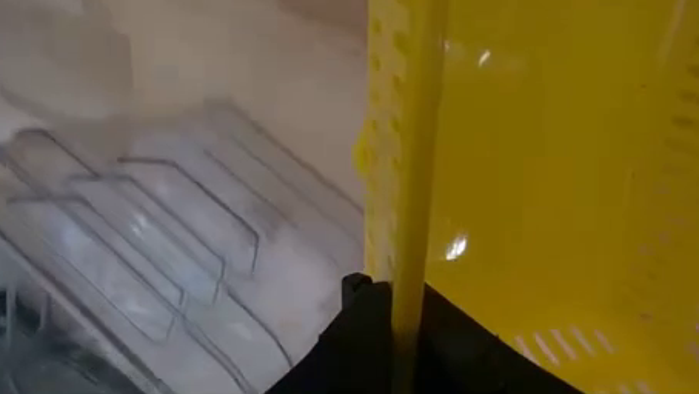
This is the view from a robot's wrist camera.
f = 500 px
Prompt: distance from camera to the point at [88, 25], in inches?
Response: Approximately 13.8 inches

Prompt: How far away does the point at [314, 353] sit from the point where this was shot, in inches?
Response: Approximately 2.7 inches

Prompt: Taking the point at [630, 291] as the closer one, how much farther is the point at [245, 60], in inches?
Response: Approximately 3.4 inches

